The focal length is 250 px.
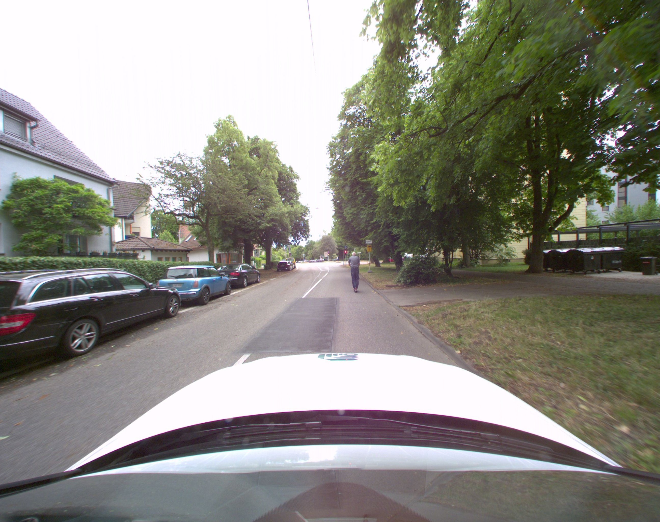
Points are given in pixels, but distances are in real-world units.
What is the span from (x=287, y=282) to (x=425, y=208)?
33.4 feet

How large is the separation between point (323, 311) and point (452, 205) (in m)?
8.20

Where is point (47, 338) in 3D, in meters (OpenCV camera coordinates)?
(-4.25, 1.15, 3.65)

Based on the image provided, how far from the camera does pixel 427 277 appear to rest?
13078 mm

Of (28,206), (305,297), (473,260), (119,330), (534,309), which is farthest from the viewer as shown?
(473,260)

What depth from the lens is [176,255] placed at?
2537cm

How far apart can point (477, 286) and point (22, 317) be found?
13.2 metres

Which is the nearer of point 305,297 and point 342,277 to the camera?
point 305,297

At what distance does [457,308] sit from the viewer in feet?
21.2

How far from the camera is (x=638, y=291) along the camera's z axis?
778 cm

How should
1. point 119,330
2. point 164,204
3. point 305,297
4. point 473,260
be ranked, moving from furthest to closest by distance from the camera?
point 473,260
point 164,204
point 305,297
point 119,330

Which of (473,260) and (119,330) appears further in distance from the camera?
(473,260)

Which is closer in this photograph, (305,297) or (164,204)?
(305,297)

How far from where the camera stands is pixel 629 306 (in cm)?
576

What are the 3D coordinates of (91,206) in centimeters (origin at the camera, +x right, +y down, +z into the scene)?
(-1261, -272, 1283)

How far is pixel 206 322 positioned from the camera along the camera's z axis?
6.42 metres

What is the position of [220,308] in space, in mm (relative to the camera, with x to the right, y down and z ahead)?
(-3811, 1606, 8218)

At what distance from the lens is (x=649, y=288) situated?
8.43 meters

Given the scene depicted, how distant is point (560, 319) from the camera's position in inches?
197

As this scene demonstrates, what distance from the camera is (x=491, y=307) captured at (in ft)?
21.3

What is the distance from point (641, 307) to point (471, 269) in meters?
15.2

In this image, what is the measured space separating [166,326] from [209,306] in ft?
8.63

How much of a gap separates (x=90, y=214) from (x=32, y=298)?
476 inches
